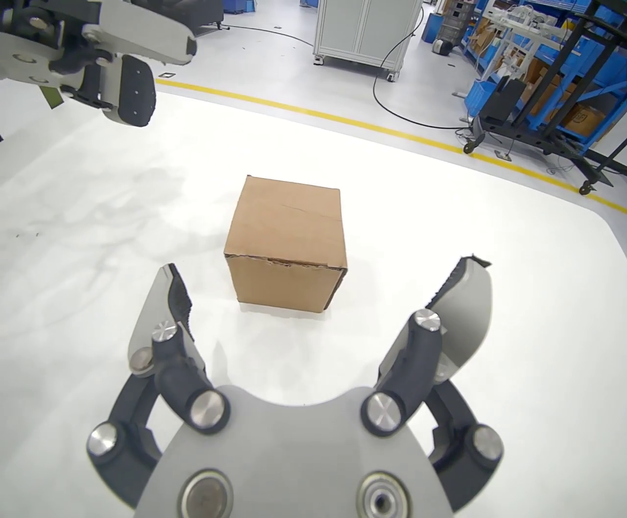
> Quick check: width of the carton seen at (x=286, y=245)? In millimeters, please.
83 millimeters.
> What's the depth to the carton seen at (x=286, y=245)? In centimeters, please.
16.4 centimeters.
